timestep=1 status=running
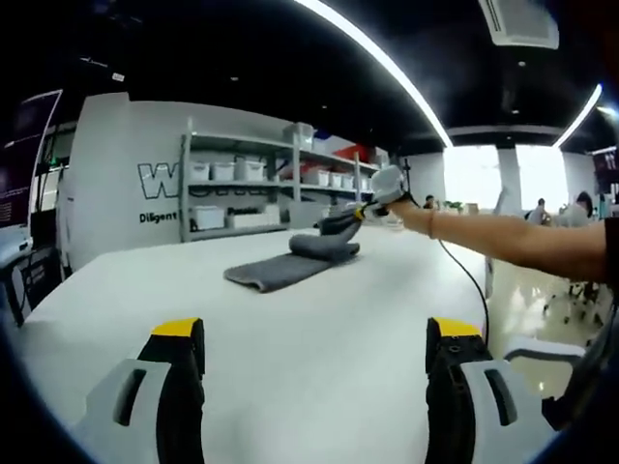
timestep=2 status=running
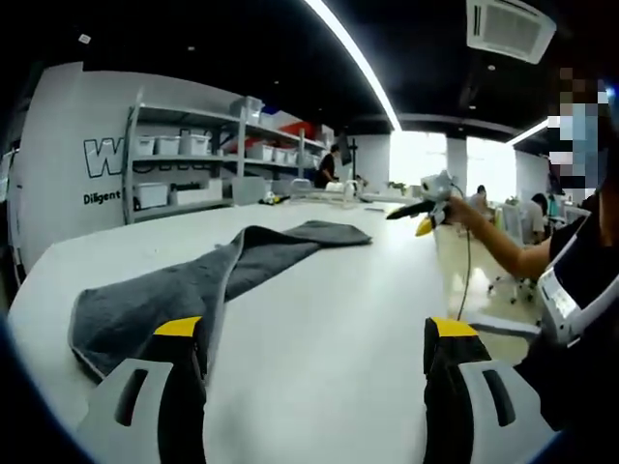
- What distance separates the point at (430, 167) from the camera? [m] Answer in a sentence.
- The point at (430, 167) has a depth from the camera of 4.97 m.
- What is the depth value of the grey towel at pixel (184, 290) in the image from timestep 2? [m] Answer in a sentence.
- The camera sees the grey towel at pixel (184, 290) in the image from timestep 2 at a depth of 0.23 m.
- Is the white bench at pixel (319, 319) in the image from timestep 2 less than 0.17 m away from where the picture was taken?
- No.
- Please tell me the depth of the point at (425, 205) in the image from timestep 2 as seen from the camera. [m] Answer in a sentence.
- The distance between the lens and the point at (425, 205) in the image from timestep 2 is 0.48 m.
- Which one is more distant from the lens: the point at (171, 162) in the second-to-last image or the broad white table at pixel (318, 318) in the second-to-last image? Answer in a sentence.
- Between the point at (171, 162) in the second-to-last image and the broad white table at pixel (318, 318) in the second-to-last image, the more distant from the lens is the point at (171, 162) in the second-to-last image.
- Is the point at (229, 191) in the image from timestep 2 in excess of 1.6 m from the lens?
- Yes.
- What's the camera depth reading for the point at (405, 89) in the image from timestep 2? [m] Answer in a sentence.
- From the lens, the point at (405, 89) in the image from timestep 2 is about 3.28 m away.
